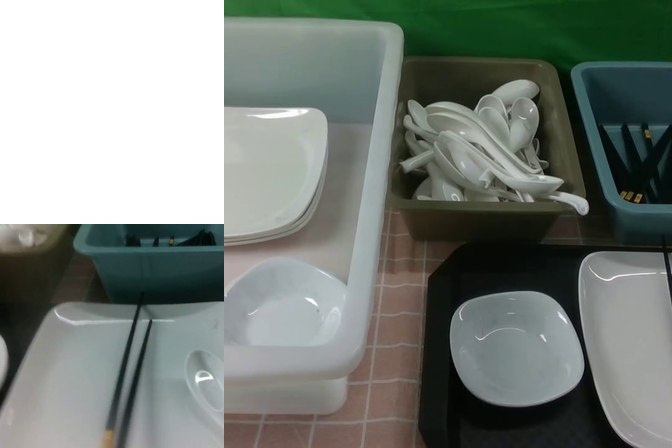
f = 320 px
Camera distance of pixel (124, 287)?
I'd say 0.400 metres.
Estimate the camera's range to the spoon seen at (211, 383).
0.274 metres from the camera.
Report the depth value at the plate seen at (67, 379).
0.320 metres from the camera.
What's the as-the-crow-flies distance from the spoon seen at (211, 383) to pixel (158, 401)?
They're about 0.050 metres apart.
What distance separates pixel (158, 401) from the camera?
0.276 metres from the camera.
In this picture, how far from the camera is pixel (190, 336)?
Estimated at 0.331 metres.
